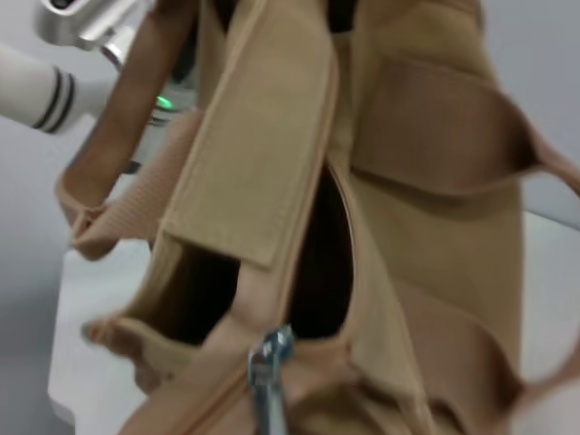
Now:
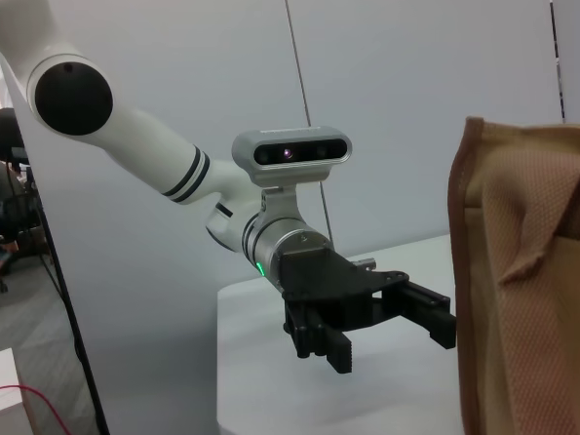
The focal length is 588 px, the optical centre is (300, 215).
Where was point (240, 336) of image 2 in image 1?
[81, 301]
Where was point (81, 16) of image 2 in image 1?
out of view
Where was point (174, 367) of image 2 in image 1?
[14, 330]
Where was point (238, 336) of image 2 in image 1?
[79, 301]
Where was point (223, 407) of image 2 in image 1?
[54, 375]
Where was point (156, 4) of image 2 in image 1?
out of view
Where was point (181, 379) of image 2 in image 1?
[23, 343]
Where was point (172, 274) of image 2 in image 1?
[10, 233]
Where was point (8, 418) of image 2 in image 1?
out of view
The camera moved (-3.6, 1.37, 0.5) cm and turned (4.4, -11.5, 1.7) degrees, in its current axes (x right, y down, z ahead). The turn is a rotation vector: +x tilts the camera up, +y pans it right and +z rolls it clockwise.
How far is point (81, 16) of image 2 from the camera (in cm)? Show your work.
In image 1: out of view, so can't triangulate
Estimated depth: about 80.9 cm
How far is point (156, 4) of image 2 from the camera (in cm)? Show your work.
In image 1: out of view, so can't triangulate
Estimated depth: about 82.0 cm
